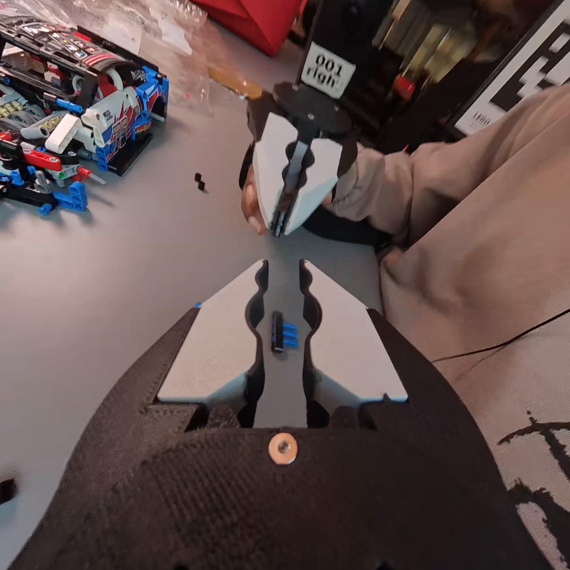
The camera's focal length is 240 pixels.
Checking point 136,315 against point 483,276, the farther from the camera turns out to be point 483,276.
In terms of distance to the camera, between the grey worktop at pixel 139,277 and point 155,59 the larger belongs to point 155,59.
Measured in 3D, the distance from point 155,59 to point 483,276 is 53.5 cm.
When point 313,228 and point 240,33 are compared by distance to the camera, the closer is point 313,228.
